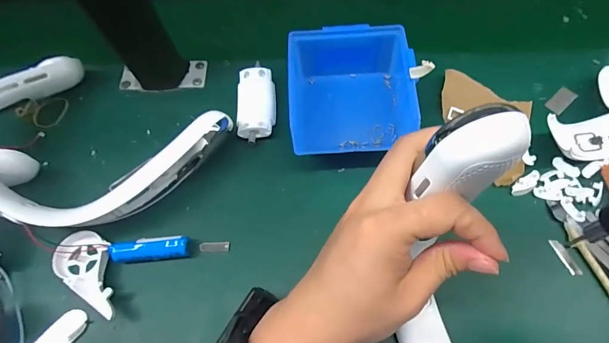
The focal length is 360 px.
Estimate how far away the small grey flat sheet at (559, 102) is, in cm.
42.2
